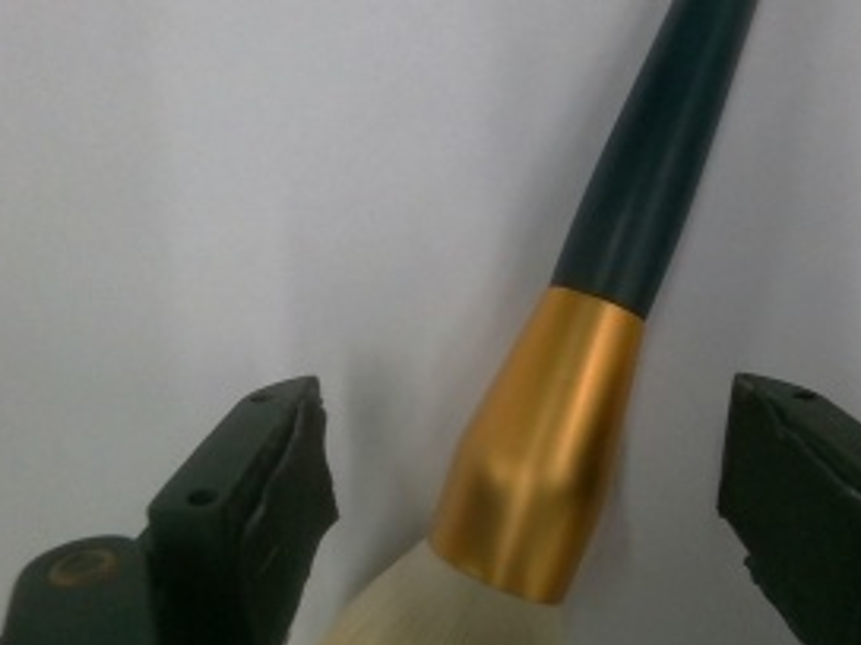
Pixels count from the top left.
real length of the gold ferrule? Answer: 0.046m or so.
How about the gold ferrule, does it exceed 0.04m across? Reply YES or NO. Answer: NO
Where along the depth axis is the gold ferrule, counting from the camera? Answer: I'd estimate 0.102m.
